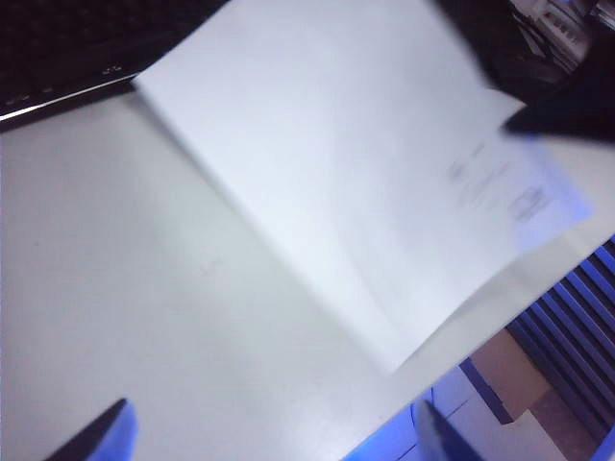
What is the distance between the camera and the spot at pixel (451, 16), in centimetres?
60 cm
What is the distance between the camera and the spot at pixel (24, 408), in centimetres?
23 cm
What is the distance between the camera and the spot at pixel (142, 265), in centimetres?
29 cm
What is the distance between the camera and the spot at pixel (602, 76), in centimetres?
25 cm
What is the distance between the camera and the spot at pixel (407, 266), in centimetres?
35 cm
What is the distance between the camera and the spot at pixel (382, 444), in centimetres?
28 cm
